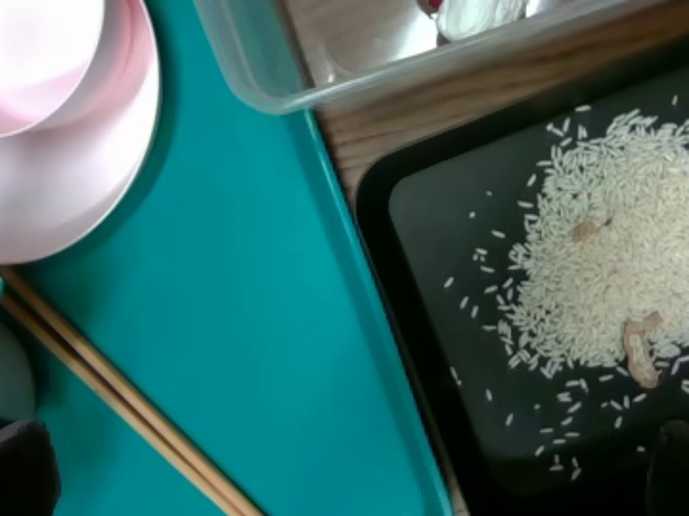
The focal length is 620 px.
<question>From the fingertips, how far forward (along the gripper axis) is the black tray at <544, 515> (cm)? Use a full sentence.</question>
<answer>The gripper's remaining advance to be level with the black tray at <544, 515> is 13.7 centimetres.</answer>
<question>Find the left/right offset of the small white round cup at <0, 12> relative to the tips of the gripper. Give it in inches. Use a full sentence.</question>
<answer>Measured sideways from the fingers, the position of the small white round cup at <0, 12> is 7.5 inches to the left.</answer>
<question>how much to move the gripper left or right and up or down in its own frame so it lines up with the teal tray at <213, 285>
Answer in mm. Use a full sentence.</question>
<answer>Aligning the claw with the teal tray at <213, 285> in the end effector's frame takes 73 millimetres to the left and 92 millimetres down.</answer>
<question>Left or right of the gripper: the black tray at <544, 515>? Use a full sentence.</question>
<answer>Relative to the end effector, the black tray at <544, 515> falls on the right.</answer>
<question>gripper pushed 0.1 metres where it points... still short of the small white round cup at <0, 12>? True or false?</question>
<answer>True</answer>
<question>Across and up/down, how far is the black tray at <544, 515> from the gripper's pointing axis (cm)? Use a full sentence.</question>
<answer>In the gripper frame, pointing the fingers straight at the black tray at <544, 515> calls for a shift of 9.0 centimetres to the right and 17.3 centimetres down.</answer>
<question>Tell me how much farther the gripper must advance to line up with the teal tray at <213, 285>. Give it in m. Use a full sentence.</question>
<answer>Measured along the approach axis, the fingertips are short of the teal tray at <213, 285> by 0.210 metres.</answer>
